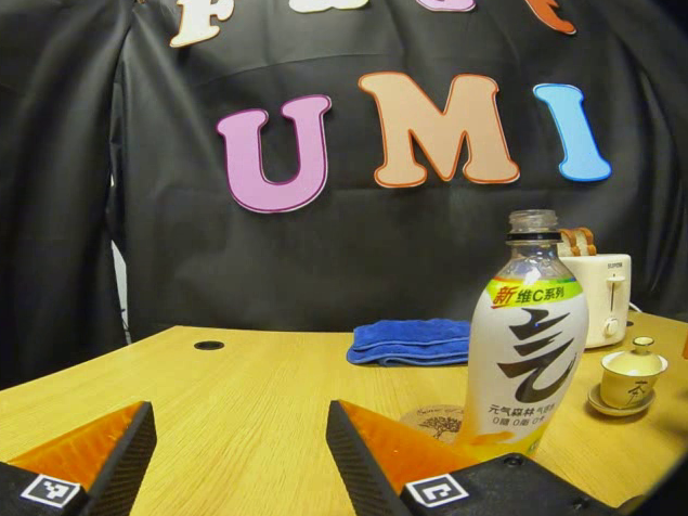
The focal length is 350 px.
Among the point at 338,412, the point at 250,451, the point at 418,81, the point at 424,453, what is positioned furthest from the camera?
the point at 418,81

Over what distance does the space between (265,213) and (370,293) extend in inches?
14.25

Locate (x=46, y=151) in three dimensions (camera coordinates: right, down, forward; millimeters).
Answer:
(-753, -332, 617)

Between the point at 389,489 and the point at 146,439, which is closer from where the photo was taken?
the point at 389,489

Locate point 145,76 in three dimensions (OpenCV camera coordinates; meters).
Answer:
(-0.616, -0.710, 0.876)

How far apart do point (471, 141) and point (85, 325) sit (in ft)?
3.85

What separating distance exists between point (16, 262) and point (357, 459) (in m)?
0.88

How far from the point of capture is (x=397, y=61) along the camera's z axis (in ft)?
2.69

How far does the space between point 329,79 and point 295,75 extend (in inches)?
4.11

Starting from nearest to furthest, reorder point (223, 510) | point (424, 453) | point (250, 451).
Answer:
point (424, 453) < point (223, 510) < point (250, 451)

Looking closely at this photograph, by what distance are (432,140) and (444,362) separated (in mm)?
605

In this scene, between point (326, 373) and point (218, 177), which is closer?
point (326, 373)

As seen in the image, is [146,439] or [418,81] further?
[418,81]

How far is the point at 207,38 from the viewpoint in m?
0.90

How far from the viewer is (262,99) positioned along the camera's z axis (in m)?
0.89

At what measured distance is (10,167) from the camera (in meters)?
0.51

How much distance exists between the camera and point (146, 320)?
2.858ft

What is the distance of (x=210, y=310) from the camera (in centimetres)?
90.1

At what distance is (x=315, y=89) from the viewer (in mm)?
854

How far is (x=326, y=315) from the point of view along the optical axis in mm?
894

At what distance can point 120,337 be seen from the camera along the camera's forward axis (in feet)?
2.77

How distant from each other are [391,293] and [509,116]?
63.1 cm

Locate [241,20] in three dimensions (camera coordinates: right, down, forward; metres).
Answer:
(-0.277, -0.927, 0.889)
